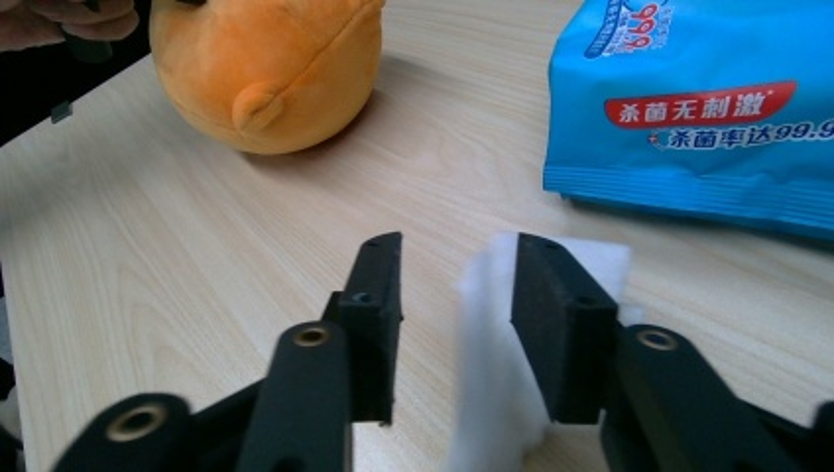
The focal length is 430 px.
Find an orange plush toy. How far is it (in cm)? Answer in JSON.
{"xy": [268, 63], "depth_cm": 21.8}
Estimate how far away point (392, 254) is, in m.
0.10
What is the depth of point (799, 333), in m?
0.13
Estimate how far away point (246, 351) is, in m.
0.19
